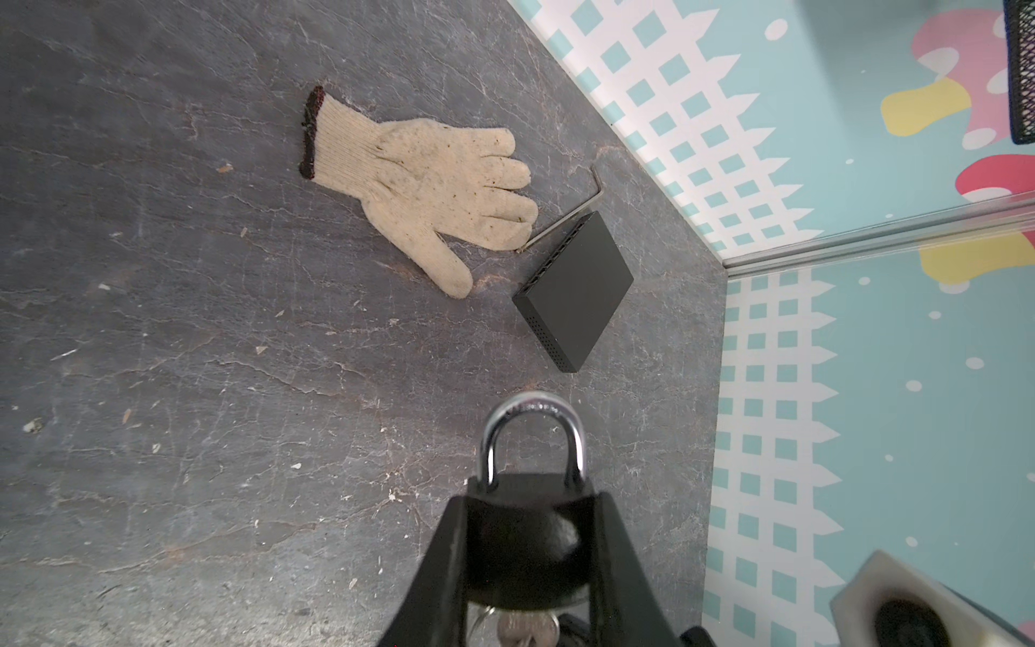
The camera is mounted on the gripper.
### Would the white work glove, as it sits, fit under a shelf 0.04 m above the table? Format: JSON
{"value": true}

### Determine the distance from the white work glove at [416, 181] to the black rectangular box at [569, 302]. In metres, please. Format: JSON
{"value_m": 0.188}

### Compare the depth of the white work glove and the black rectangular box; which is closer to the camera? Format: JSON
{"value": "white work glove"}

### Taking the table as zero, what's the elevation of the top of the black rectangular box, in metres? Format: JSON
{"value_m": 0.027}

